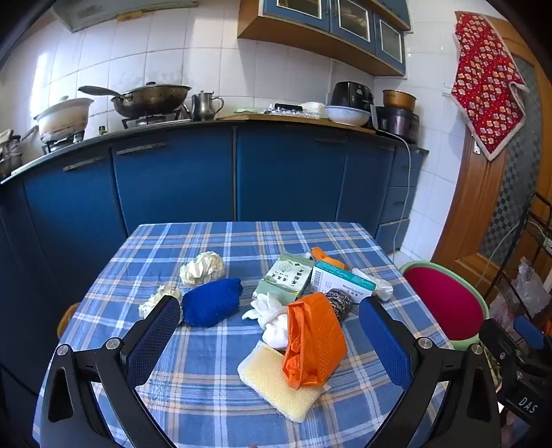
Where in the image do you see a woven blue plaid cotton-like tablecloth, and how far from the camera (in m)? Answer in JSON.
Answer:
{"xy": [207, 379], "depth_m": 0.179}

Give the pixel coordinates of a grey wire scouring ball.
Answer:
(340,301)

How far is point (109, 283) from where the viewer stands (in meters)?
0.286

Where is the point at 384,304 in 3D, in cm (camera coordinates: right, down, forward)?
(16.9, 10.3, 27.5)

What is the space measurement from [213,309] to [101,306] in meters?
0.195

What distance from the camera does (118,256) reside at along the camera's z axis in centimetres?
35.3

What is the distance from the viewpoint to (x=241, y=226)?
47.9cm

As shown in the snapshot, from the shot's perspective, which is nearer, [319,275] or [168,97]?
[319,275]

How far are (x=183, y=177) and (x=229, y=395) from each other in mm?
575

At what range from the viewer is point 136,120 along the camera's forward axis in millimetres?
611

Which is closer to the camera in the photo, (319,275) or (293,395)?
(293,395)

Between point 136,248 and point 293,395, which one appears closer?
point 293,395

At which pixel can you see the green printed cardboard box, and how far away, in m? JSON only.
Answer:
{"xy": [288, 277], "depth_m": 0.295}

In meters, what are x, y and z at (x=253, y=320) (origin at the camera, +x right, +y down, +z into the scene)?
(-0.023, 0.108, 0.256)

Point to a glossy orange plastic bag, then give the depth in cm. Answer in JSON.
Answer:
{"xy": [312, 341], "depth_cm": 16.6}

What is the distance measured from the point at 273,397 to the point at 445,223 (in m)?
1.412

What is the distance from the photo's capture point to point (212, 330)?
0.238 m

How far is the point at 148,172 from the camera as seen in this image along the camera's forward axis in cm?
52.1

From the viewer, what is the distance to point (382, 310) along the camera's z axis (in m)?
0.088

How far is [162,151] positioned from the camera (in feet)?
1.680

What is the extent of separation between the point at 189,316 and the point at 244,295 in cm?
8.9
